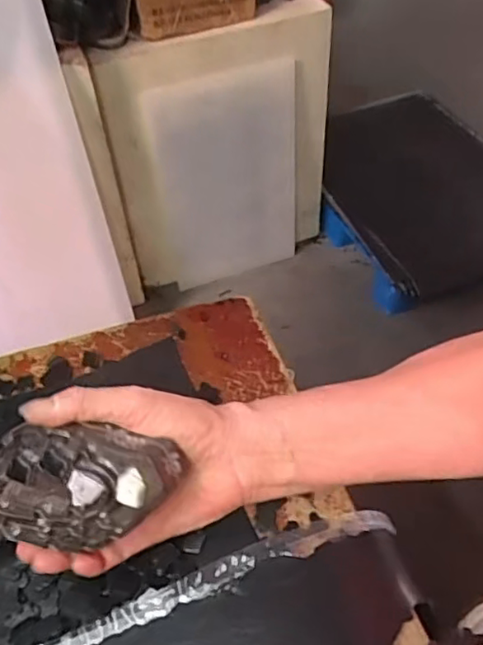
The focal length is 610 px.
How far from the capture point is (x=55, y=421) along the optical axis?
1.130ft

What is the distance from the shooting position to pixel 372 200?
171.6cm

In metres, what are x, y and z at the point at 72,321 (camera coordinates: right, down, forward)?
(-0.458, -0.003, 1.650)

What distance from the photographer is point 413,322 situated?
65.00 inches

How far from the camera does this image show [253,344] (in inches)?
21.82

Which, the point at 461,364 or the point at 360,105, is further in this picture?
the point at 360,105

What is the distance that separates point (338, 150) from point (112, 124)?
63.8 cm

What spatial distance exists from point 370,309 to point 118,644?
1.448m

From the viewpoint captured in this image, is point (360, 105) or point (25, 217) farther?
point (360, 105)

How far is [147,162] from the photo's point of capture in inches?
63.63

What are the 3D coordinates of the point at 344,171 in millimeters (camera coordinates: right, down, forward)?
(290, -427, 1747)

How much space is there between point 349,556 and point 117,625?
6.07 inches

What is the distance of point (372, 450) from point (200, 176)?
142.1 cm

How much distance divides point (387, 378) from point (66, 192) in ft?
4.334

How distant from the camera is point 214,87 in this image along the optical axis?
59.99 inches

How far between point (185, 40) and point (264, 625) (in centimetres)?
137.0

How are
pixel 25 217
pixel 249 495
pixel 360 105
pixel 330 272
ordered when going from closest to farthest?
pixel 249 495 < pixel 25 217 < pixel 330 272 < pixel 360 105

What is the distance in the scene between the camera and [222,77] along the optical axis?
1.504 meters

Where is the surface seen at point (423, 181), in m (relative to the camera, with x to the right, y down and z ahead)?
(0.514, -0.397, 1.748)

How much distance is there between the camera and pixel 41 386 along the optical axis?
0.527 m

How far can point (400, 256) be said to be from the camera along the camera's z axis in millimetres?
1648

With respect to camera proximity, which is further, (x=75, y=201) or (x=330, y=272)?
(x=330, y=272)

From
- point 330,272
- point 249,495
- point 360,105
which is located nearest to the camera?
point 249,495
